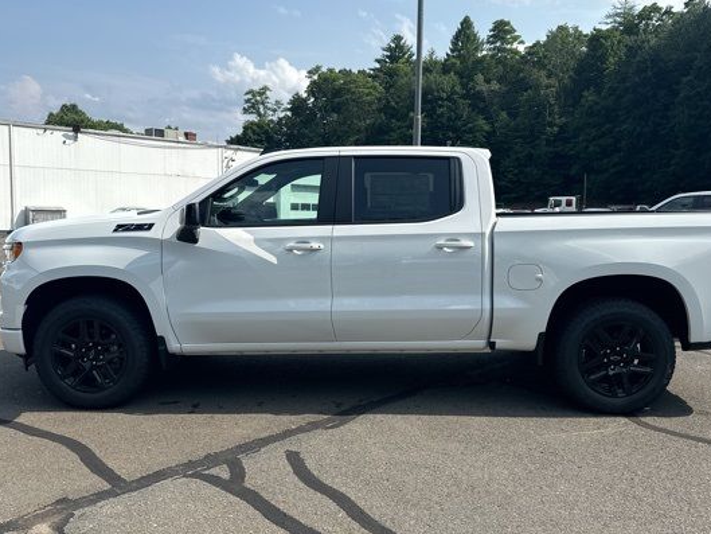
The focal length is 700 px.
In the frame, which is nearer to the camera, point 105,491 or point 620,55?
point 105,491

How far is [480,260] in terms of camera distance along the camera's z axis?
5.17 m

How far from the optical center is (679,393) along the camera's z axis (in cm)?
584

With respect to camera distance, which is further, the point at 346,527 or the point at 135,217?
the point at 135,217

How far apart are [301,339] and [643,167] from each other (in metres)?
58.5

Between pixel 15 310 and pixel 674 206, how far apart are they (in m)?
15.3

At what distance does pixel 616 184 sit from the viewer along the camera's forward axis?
60.2 meters

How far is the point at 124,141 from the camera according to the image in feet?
127

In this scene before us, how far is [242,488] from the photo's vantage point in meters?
3.98

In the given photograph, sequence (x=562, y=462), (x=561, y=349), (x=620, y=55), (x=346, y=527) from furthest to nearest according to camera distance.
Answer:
1. (x=620, y=55)
2. (x=561, y=349)
3. (x=562, y=462)
4. (x=346, y=527)

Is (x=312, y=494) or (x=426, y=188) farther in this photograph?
(x=426, y=188)

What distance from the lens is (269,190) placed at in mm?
5435

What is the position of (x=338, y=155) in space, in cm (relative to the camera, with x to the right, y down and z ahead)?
(-13, -86, 548)

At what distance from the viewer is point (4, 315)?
5.51 metres

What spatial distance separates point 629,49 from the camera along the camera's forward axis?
207 ft

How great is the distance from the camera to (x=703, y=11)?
5745cm

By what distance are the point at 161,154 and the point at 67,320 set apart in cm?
3684

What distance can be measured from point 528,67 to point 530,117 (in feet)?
27.6

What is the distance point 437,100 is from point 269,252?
74050mm

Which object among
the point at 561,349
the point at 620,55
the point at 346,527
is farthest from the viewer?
the point at 620,55

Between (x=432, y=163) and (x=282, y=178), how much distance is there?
115 centimetres

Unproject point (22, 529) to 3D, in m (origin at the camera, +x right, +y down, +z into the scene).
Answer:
(-1.66, 1.30, 3.56)

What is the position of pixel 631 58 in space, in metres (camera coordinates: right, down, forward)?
(24.50, -18.53, 61.94)
